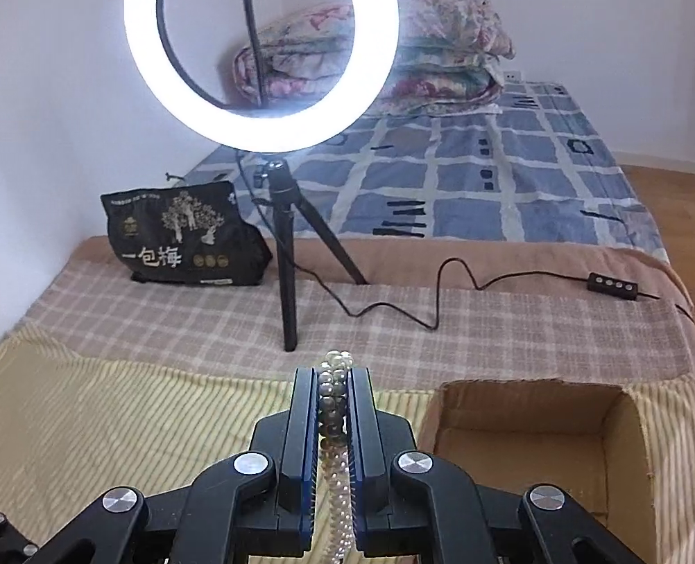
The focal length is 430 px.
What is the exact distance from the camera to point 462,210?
26.47 inches

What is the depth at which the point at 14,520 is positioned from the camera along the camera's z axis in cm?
29.9

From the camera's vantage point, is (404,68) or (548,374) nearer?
(548,374)

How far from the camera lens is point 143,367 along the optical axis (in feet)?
1.521

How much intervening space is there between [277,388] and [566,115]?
3.453 feet

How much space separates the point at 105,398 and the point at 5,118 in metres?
0.492

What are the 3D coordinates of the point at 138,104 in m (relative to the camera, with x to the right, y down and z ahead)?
(-0.456, -0.387, 0.798)

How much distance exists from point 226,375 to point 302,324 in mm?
107

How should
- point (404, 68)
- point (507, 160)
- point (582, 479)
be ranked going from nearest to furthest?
point (582, 479)
point (507, 160)
point (404, 68)

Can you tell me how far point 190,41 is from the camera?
0.922m

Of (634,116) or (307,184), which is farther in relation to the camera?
(634,116)

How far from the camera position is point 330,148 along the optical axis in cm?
94.3

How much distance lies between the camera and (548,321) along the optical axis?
0.442 metres

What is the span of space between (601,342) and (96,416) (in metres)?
0.569

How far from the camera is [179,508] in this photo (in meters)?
0.069

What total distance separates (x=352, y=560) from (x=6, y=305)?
651 millimetres

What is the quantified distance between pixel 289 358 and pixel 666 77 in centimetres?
164.4

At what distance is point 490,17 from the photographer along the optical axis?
35.02 inches

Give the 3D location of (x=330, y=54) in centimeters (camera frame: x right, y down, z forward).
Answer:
(-4.0, -59.4, 100.5)

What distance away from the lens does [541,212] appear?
2.105 ft

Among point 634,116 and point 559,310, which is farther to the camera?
point 634,116

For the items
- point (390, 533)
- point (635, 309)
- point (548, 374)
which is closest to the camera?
point (390, 533)

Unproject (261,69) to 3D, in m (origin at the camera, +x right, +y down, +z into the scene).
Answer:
(-0.075, -0.188, 0.340)
